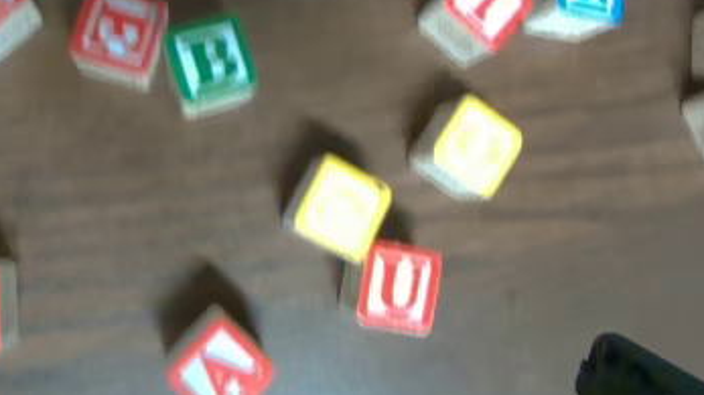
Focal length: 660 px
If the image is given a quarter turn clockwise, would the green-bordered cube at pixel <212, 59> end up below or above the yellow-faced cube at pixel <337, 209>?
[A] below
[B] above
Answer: [B]
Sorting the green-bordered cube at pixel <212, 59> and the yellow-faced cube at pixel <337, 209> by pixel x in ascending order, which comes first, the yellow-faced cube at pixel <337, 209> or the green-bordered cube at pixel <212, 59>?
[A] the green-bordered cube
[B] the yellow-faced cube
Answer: [A]
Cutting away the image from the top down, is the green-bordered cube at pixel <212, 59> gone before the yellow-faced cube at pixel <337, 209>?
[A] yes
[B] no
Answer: [A]
